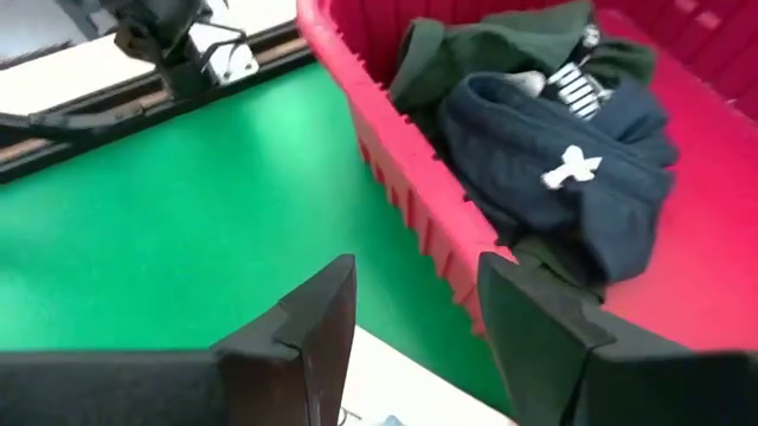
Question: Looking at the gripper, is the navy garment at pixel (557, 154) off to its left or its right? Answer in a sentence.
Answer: To reach the navy garment at pixel (557, 154), the hand has to go right.

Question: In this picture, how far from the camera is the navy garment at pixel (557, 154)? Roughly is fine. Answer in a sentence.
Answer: The navy garment at pixel (557, 154) sits 31cm from the camera.

